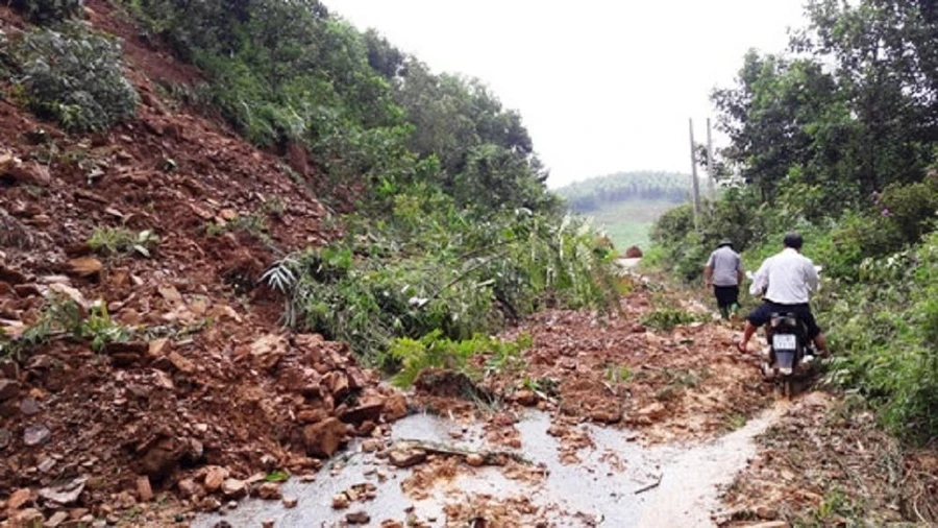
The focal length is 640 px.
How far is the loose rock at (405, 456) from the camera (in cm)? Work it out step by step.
Edges: (387, 457), (427, 455)
Actual size ≈ 22.6 cm
Apparent size = sqrt((427 - 387)^2 + (457 - 455)^2) = 40 px
Distance from the camera = focal length * actual size / apparent size = 640 * 22.6 / 40 = 361.6 cm
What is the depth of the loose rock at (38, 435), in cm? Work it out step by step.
Edges: (22, 435), (50, 435)
Actual size ≈ 13.9 cm
Apparent size = 50 - 22 = 28 px
Distance from the camera = focal length * actual size / apparent size = 640 * 13.9 / 28 = 317.7 cm
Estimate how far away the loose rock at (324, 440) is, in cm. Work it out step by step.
Edges: (302, 432), (346, 432)
Actual size ≈ 26.1 cm
Apparent size = 346 - 302 = 44 px
Distance from the camera = focal length * actual size / apparent size = 640 * 26.1 / 44 = 379.6 cm
